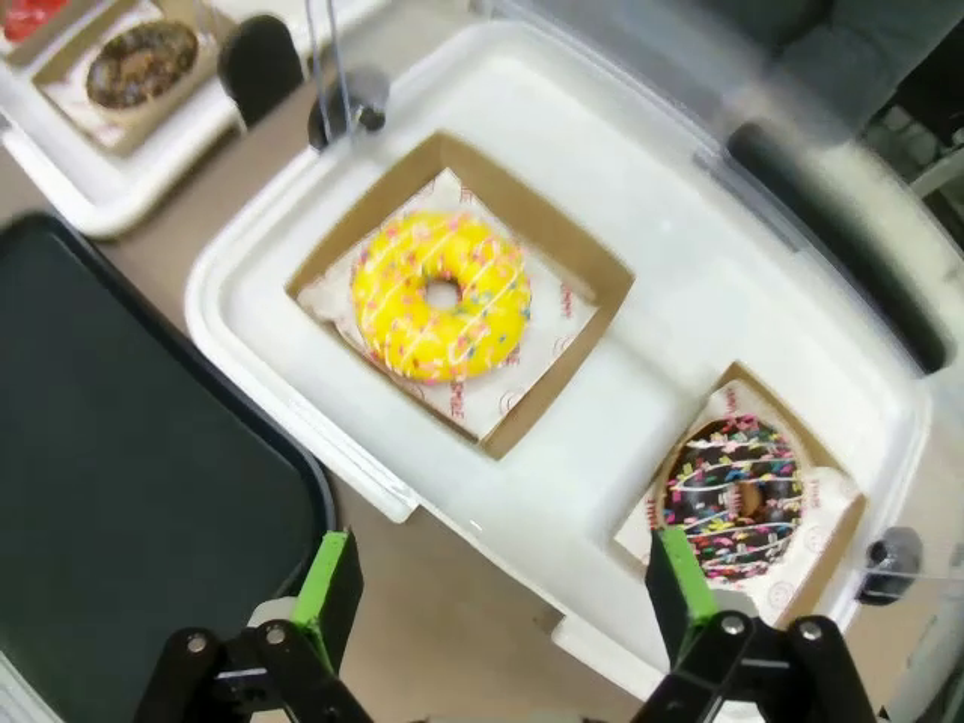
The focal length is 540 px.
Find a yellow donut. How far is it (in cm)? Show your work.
Location: (424, 342)
Edge pixels: (354, 305), (530, 285)
Apparent span = √((530 - 354)² + (305 - 285)²) = 177 px
Actual span ≈ 9.0 cm
Distance from the camera = focal length · actual span / apparent span = 540 · 9.0 / 177 = 27.5 cm
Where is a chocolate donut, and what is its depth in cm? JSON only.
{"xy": [136, 68], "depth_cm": 28.2}
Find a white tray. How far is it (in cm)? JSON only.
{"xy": [588, 136], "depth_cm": 34.2}
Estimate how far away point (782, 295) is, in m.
0.335
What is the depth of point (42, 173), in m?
0.271
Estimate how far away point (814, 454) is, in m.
0.289
